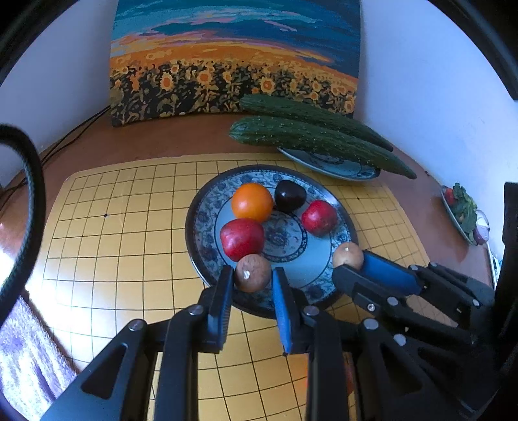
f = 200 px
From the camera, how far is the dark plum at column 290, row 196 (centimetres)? 17.0
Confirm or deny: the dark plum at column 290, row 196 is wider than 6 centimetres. no
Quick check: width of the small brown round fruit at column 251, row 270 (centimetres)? 2.2
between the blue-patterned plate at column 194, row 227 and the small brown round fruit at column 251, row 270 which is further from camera blue-patterned plate
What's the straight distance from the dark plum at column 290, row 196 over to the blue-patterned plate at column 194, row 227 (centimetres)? 8.4
